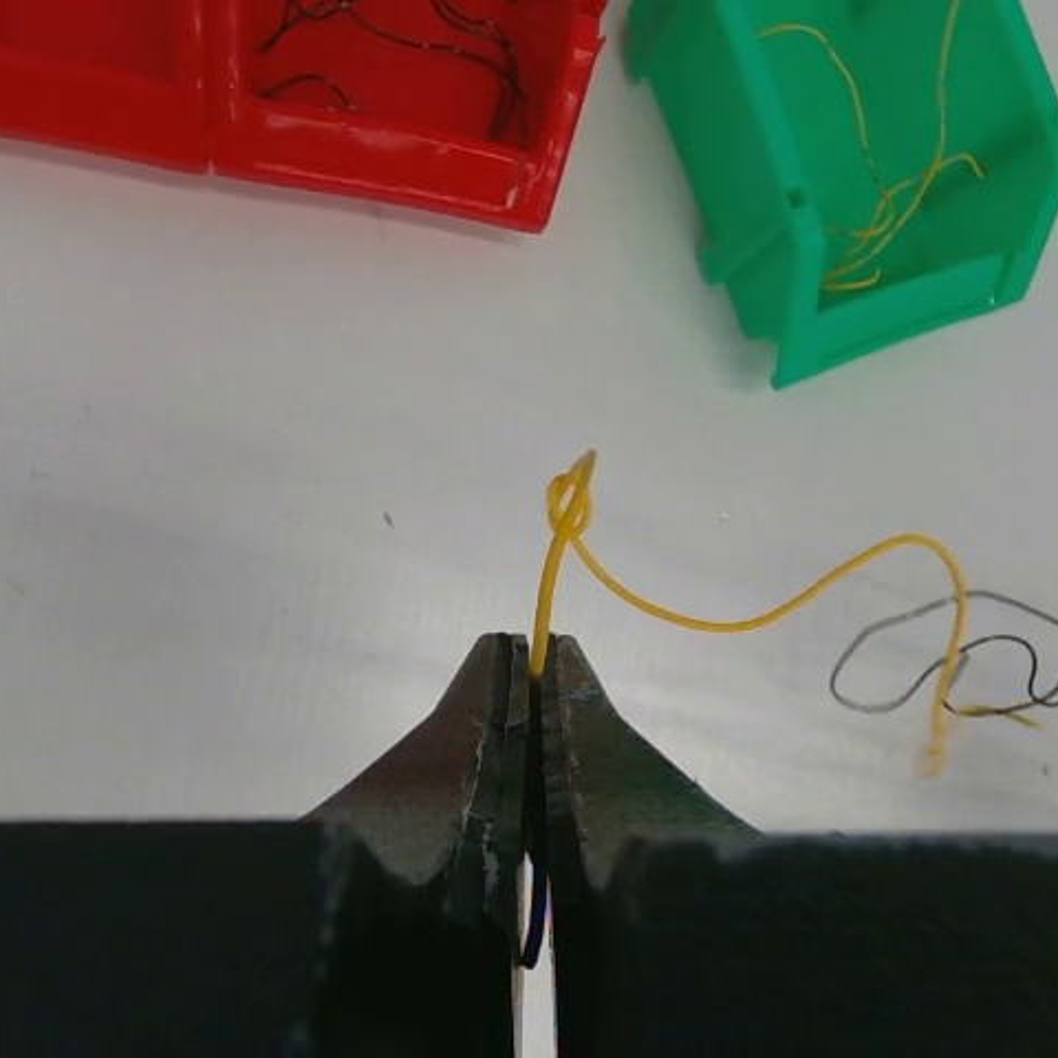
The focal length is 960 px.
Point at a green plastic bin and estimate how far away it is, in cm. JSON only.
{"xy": [752, 93], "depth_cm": 32.2}
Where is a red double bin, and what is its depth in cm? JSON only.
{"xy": [214, 76], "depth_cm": 31.0}
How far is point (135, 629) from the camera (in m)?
0.345
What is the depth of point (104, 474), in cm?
34.7
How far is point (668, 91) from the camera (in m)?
0.385
